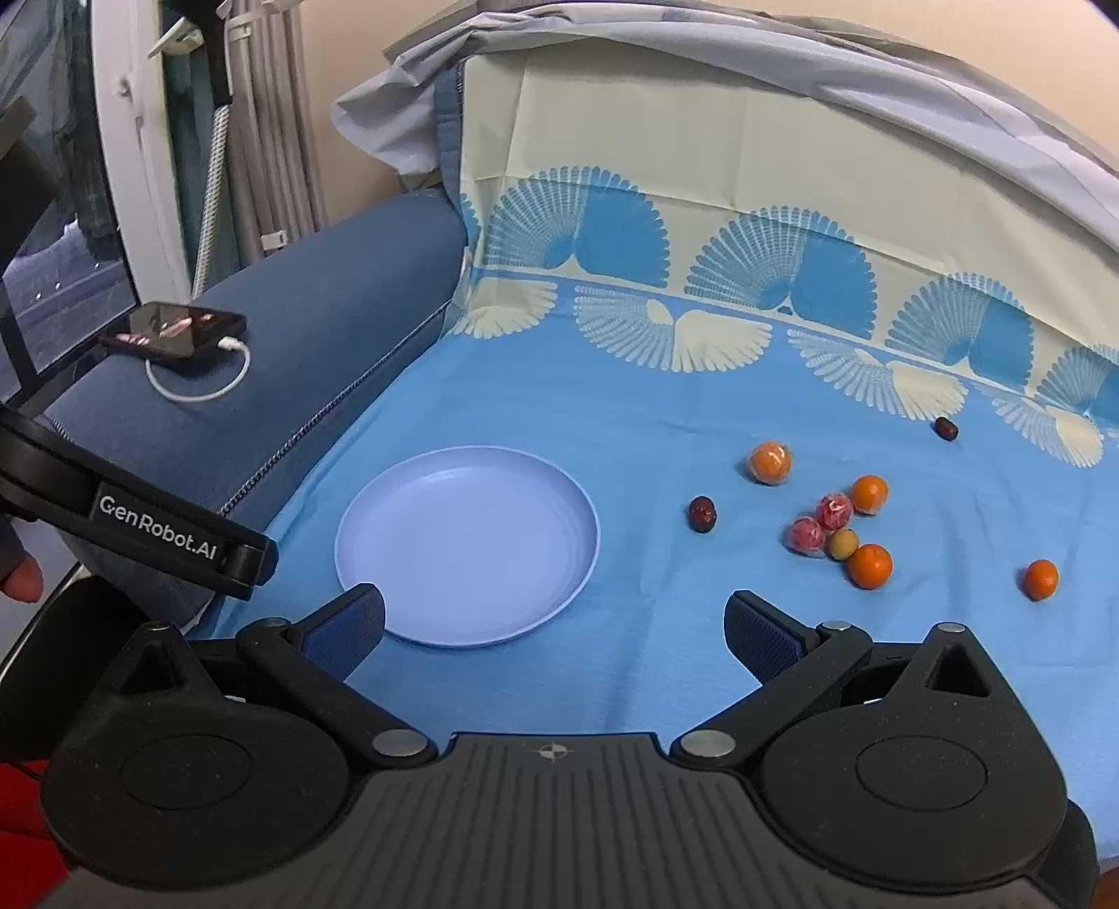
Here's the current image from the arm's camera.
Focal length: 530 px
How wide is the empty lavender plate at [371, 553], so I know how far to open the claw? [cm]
20.5 cm
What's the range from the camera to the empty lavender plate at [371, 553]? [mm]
399 mm
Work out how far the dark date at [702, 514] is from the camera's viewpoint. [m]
0.421 m
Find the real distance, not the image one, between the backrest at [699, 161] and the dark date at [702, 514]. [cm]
47.9 cm
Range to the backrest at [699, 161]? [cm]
58.9 cm
